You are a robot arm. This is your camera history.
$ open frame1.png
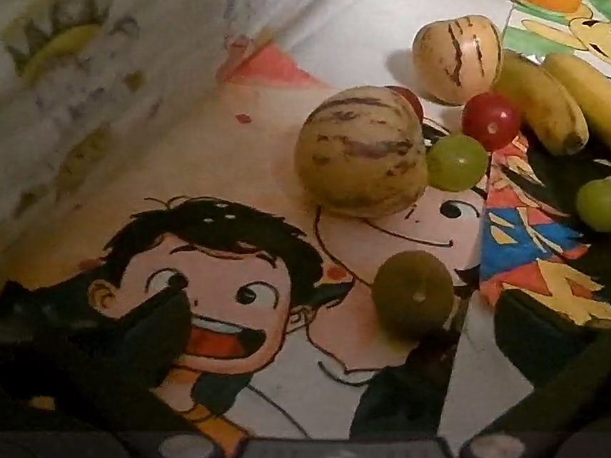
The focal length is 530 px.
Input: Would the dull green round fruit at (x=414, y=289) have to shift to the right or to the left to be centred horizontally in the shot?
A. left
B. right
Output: A
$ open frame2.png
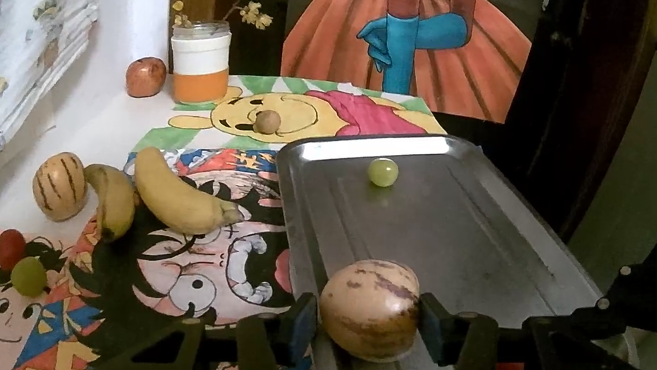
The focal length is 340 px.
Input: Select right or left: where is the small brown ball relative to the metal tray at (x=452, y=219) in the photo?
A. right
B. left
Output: B
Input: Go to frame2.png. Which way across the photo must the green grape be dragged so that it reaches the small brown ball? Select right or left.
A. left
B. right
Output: A
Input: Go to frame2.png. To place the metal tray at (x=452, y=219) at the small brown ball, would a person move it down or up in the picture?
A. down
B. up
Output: B
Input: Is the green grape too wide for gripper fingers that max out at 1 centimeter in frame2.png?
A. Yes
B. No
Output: A
